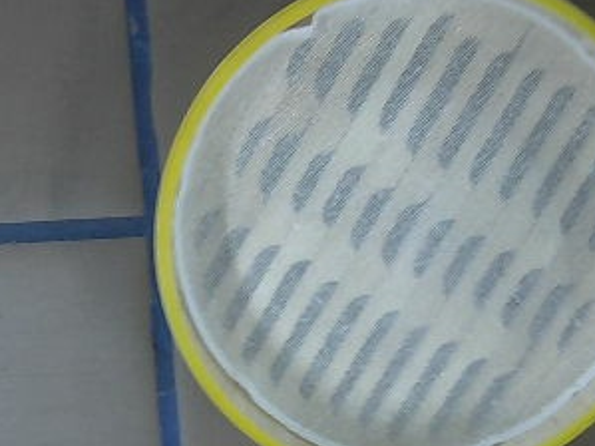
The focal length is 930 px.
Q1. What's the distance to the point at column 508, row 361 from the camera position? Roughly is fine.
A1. The point at column 508, row 361 is at a depth of 17 inches.

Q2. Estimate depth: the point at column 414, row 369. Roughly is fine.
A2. The distance from the camera to the point at column 414, row 369 is 17 inches.

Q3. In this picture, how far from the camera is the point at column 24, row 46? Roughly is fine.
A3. The distance between the camera and the point at column 24, row 46 comes out to 17 inches.

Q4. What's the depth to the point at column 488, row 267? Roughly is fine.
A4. The photo places the point at column 488, row 267 at a depth of 17 inches.

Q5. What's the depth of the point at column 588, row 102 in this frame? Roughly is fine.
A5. Measured from the camera, the point at column 588, row 102 is 16 inches away.

